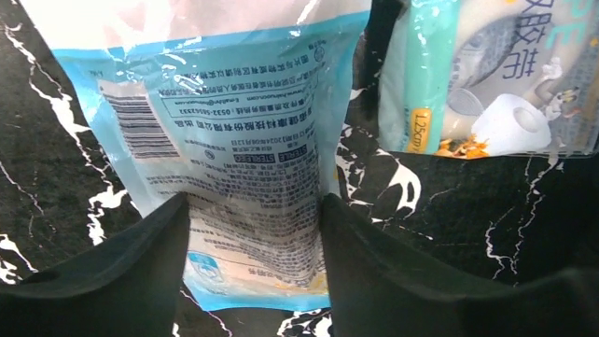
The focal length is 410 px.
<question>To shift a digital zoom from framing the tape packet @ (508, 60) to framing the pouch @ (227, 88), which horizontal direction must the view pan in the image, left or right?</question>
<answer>Left.</answer>
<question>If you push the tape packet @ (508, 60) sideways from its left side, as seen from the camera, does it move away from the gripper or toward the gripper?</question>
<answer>Away from the gripper.</answer>
